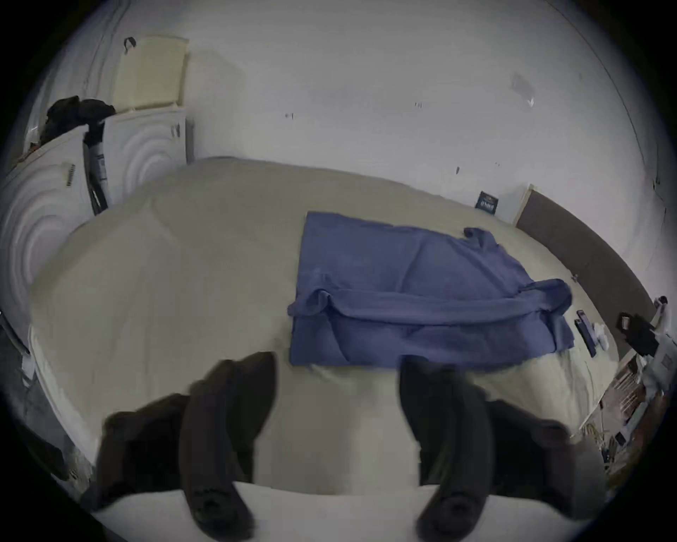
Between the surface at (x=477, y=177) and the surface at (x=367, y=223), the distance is 1071 mm.
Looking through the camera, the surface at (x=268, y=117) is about 809 mm away.
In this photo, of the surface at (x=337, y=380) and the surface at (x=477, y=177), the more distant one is the surface at (x=477, y=177).
